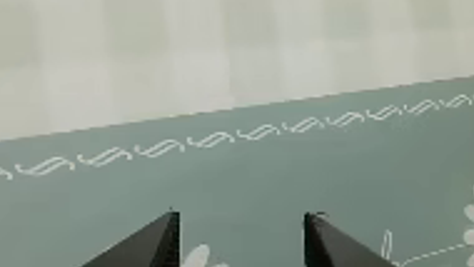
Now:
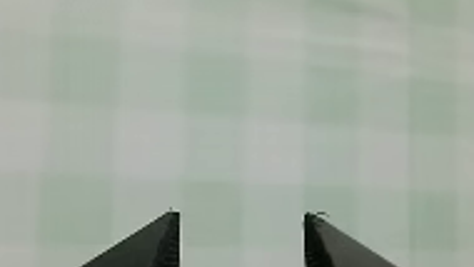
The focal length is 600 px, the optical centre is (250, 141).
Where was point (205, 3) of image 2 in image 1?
out of view
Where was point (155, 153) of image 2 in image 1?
out of view
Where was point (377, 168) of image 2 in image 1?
out of view
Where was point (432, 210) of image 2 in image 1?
[248, 7]
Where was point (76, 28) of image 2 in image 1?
out of view
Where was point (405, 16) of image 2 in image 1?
out of view
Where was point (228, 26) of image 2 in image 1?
out of view
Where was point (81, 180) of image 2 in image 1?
out of view
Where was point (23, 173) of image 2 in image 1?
out of view
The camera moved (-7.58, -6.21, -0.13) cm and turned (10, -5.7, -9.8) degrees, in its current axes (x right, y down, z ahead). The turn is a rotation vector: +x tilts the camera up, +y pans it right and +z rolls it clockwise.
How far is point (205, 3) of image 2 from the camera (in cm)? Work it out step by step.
Match in image 1: out of view, so can't triangulate
Depth by eye ≈ 36.5 cm
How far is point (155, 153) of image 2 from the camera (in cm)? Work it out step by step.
Match in image 1: out of view, so can't triangulate
Depth by eye ≈ 34.6 cm
